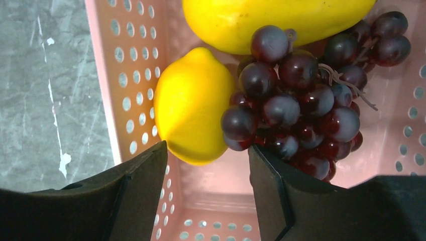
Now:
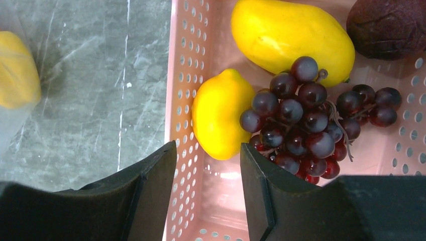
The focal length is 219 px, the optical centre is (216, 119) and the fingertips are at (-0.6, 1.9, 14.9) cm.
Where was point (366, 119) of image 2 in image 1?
[370, 61]
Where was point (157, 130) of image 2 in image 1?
[101, 101]
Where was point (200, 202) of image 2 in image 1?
[180, 189]
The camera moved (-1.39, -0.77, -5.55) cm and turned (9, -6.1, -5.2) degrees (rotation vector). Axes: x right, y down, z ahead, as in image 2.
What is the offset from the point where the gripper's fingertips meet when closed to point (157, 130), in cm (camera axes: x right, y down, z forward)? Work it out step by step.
In image 1: (101, 101)
Lens distortion: small
Without the rotation = (101, 101) rotated by (-9, 6.1, 5.2) degrees = (130, 127)
Parallax in x = 130 - 157 = -27 px
Pixels from centre = 130 - 216 = -86 px
Depth = (focal length × move right - pixels from centre × move ahead) / parallax = (219 × (-1.39) - (-86) × (-5.55)) / (-27) = (-304.41 - 477.3) / (-27) = -781.71 / (-27) = 29.0 cm
Right of the camera = (x - centre x) × depth / focal length = (157 - 216) × 29.0 / 219 = -7.8 cm
Down from the camera = (y - centre y) × depth / focal length = (130 - 119) × 29.0 / 219 = 1.5 cm
Offset = (right, down, depth) - fingertips = (-7.8, 1.5, 29.0) - (-0.6, 1.9, 14.9) = (-7.2, -0.4, 14.1) cm
Between the fingers? no
